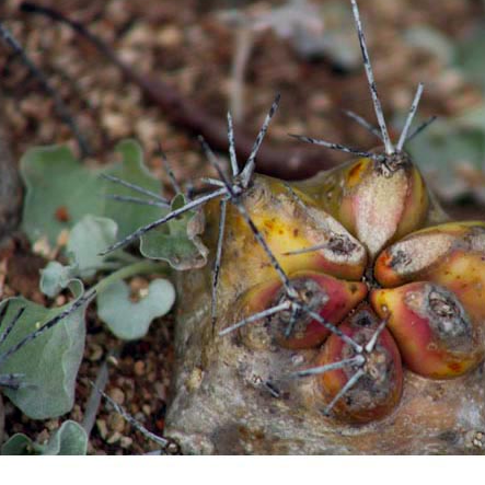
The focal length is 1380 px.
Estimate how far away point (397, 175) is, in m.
0.254
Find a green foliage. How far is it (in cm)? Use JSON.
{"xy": [81, 191], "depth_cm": 29.4}
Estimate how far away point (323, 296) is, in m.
0.239
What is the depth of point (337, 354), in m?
0.239
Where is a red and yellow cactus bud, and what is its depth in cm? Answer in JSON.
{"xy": [463, 267], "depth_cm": 24.9}
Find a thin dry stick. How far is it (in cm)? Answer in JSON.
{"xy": [194, 111], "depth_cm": 33.3}
